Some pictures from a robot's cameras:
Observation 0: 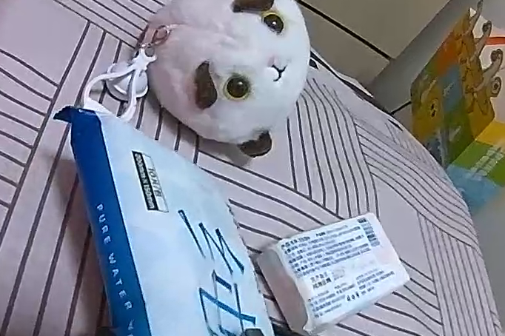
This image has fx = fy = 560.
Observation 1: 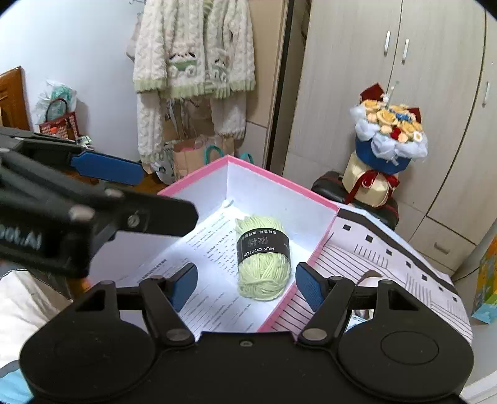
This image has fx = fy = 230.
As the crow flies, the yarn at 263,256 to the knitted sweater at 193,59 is 33 inches.
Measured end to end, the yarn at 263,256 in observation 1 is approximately 5 inches.
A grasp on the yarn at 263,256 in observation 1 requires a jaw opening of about 3 inches.
